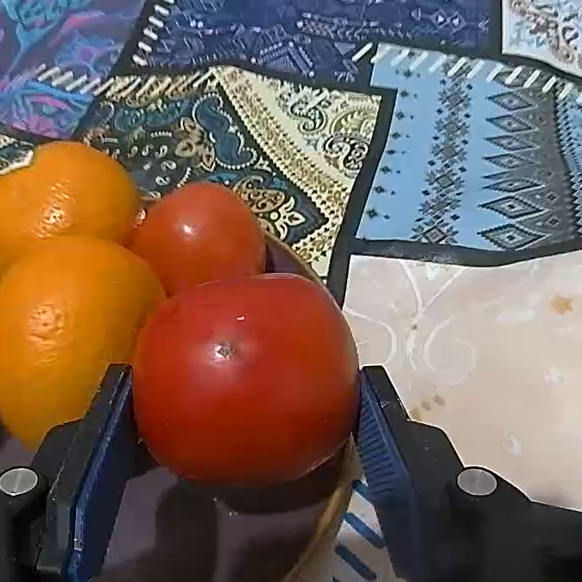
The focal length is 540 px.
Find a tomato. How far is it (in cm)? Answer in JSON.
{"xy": [245, 370], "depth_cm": 9.4}
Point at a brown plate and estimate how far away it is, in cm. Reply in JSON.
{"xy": [192, 561], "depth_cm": 12.8}
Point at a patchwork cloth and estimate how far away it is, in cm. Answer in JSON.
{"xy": [408, 35], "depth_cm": 26.0}
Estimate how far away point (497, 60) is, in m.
0.242
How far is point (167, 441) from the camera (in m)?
0.098
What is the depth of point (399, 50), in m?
0.257
